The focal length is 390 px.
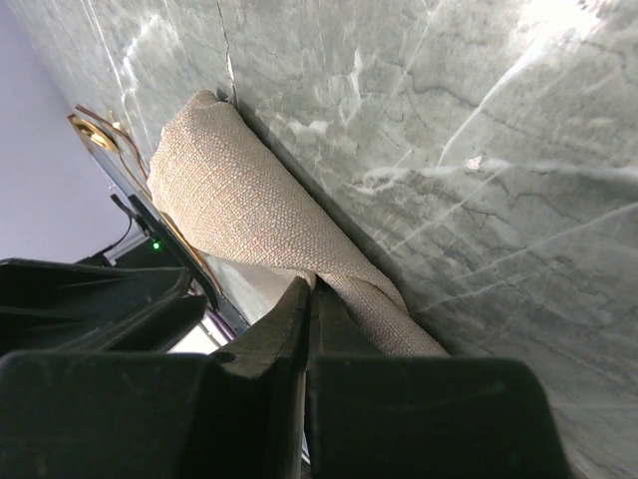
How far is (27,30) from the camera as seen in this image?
1.435 ft

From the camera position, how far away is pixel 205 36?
123 millimetres

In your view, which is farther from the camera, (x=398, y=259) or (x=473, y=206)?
(x=398, y=259)

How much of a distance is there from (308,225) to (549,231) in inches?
2.61

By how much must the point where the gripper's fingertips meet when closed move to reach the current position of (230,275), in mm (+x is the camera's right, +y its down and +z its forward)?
(-77, 15, 186)

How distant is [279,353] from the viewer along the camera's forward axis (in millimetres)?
78

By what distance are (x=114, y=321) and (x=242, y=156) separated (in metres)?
0.084

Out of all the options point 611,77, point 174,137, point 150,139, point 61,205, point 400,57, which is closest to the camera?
point 611,77

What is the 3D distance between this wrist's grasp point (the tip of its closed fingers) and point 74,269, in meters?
0.105

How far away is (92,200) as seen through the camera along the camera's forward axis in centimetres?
72.3

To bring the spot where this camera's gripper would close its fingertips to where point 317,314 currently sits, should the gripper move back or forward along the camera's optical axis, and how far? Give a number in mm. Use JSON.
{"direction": "back", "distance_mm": 46}

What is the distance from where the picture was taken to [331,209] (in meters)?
0.124

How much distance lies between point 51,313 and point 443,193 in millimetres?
155

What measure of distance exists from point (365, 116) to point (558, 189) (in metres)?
0.043

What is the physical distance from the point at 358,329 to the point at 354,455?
0.212ft

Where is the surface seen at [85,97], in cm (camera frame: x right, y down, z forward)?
(-24.2, -14.0, 38.8)

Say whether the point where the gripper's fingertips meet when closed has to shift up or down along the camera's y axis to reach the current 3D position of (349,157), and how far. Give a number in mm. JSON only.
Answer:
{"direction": "up", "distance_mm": 39}

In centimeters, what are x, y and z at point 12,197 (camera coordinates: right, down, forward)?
(-50.2, -6.4, 61.8)

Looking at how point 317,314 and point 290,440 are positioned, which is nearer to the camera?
point 290,440

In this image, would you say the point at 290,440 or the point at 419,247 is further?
the point at 419,247

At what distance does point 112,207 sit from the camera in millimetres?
763

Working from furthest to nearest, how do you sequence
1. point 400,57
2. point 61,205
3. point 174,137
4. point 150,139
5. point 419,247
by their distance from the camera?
1. point 61,205
2. point 150,139
3. point 174,137
4. point 419,247
5. point 400,57

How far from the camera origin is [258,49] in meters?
0.104

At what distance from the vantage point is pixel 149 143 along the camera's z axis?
10.93 inches

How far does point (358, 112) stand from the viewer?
0.289 feet

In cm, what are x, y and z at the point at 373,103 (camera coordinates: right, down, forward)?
(1.0, -2.8, 8.3)

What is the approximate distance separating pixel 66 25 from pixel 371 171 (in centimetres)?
29.0
